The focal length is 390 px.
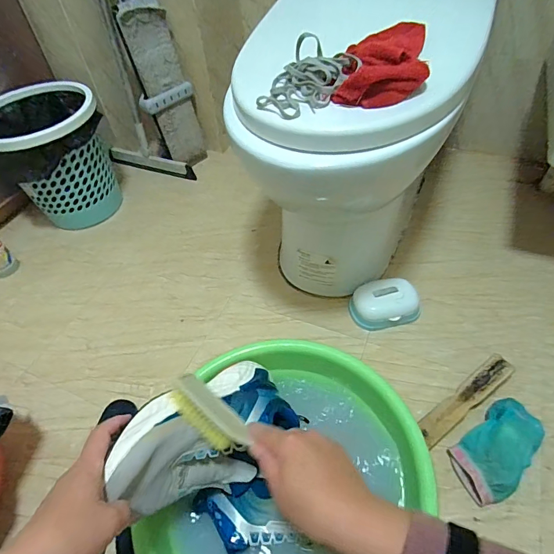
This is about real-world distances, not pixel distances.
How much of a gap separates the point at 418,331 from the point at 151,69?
85.8 cm

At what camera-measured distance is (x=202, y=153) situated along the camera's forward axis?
113.2cm

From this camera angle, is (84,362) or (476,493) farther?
(84,362)

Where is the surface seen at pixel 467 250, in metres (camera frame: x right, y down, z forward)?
(0.421, -0.059, 0.853)

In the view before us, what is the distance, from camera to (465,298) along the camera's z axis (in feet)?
2.567

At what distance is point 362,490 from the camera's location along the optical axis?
0.321m

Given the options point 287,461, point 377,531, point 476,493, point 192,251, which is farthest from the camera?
point 192,251

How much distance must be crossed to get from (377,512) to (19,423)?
0.657 metres

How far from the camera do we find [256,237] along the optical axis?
93.5 cm

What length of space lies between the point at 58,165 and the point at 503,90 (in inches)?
42.42

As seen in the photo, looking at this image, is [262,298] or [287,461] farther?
[262,298]

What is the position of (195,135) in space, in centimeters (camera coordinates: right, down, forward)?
(-23.1, -40.1, 109.3)

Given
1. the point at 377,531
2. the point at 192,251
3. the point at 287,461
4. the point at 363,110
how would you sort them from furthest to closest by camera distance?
the point at 192,251 → the point at 363,110 → the point at 287,461 → the point at 377,531

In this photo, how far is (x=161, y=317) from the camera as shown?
2.651 ft

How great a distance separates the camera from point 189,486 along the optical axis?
44.8 centimetres

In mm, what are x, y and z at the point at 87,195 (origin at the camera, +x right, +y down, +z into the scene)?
(-457, -195, 929)

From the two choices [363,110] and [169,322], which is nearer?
[363,110]

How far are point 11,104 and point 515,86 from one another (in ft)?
3.905

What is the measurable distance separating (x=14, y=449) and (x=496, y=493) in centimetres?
75.9

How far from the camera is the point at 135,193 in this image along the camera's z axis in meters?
1.064

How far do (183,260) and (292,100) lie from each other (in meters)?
0.530

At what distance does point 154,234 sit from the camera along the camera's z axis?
37.93 inches

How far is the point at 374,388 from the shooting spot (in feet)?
1.797
